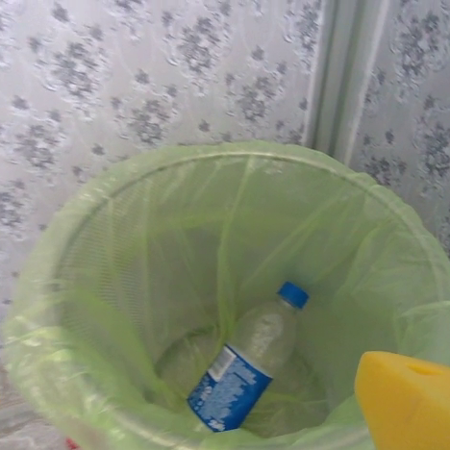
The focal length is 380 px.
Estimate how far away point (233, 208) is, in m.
0.383
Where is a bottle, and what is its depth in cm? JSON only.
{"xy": [229, 389], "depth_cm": 38.2}
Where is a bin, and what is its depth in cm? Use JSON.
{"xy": [139, 279], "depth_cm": 38.1}
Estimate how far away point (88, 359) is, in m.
0.221
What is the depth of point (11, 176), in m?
0.391
